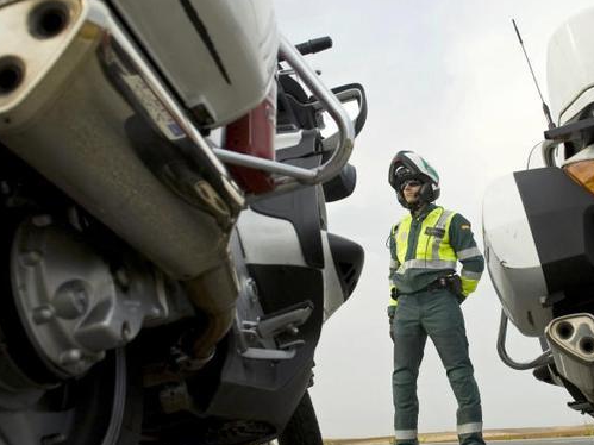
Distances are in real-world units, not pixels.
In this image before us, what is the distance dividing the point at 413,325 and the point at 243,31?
4948 mm

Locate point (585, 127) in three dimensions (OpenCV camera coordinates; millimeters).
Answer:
(1009, -332, 3319)

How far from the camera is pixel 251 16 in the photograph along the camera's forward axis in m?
1.62

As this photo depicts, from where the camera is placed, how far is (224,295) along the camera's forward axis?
1863 millimetres

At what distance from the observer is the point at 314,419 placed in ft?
12.3

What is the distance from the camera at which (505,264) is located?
10.4 ft

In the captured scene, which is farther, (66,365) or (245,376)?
(245,376)

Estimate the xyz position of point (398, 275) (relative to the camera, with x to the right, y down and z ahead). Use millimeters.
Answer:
(692, 362, 6523)

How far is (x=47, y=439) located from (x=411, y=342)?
15.7 feet

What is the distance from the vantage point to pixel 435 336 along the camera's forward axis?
622 centimetres

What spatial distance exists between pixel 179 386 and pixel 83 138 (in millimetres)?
1147

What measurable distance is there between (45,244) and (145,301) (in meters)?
0.24

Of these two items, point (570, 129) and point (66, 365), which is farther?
point (570, 129)

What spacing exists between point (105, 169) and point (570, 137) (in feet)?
8.09

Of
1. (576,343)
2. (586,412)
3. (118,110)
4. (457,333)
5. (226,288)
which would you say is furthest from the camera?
(457,333)

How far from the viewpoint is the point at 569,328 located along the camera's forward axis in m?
2.99

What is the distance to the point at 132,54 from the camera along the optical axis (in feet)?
4.17

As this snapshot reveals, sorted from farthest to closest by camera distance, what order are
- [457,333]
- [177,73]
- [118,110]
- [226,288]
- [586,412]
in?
1. [457,333]
2. [586,412]
3. [226,288]
4. [177,73]
5. [118,110]

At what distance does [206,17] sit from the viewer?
4.91 feet

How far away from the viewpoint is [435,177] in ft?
21.9

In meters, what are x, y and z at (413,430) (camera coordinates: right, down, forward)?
(0.74, 1.31, 6.04)

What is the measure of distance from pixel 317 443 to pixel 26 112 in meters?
2.79

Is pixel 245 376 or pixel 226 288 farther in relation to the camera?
pixel 245 376
